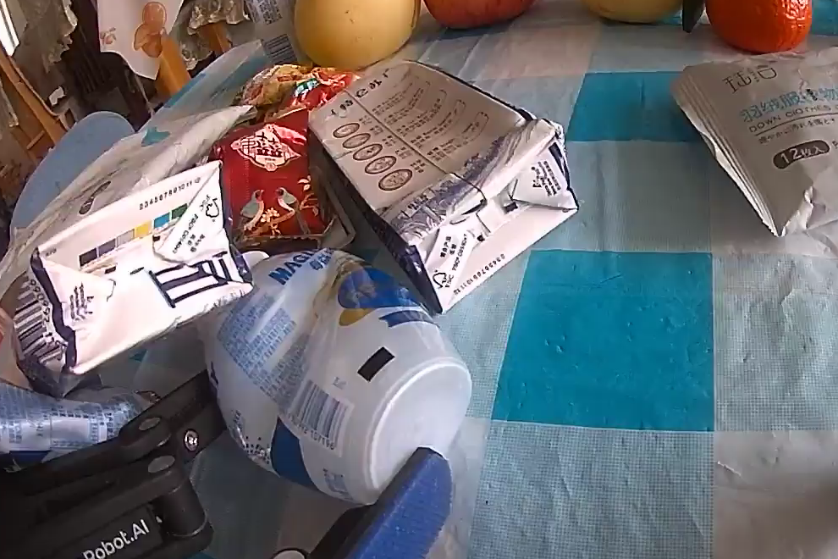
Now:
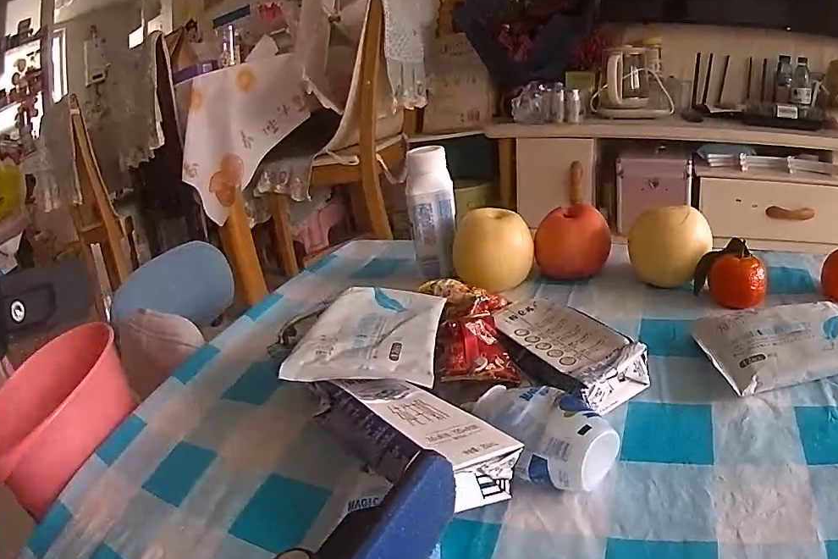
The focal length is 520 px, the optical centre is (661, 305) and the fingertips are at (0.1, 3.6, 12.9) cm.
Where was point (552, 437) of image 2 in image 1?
[310, 380]
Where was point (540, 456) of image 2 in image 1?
[288, 425]
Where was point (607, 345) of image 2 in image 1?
[483, 132]
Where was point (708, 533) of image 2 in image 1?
out of view
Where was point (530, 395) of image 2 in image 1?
[291, 269]
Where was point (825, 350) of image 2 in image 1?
out of view
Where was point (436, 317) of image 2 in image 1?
[204, 139]
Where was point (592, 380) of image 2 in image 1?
[425, 223]
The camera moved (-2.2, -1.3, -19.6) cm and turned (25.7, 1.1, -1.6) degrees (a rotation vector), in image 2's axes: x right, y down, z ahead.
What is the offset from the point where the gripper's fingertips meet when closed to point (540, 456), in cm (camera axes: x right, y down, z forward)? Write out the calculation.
Match in image 1: (288, 425)
Lens distortion: too large to triangulate
Depth ≈ 26.3 cm
Right of the camera ≈ -6.4 cm
Down from the camera ≈ 8.0 cm
From the fingertips = (right, down, depth) - fingertips = (-6.4, 8.0, 26.3) - (0.1, 3.6, 12.9) = (-6.5, 4.4, 13.4) cm
Is that point where the fingertips would close? no
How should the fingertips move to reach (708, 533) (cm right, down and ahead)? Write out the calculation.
Match in image 1: out of view, so can't triangulate
Depth ≈ 24.8 cm
Right of the camera ≈ 2.4 cm
Down from the camera ≈ 11.7 cm
From the fingertips = (right, down, depth) - fingertips = (2.4, 11.7, 24.8) - (0.1, 3.6, 12.9) = (2.3, 8.1, 11.9) cm
Is that point where the fingertips would close? no
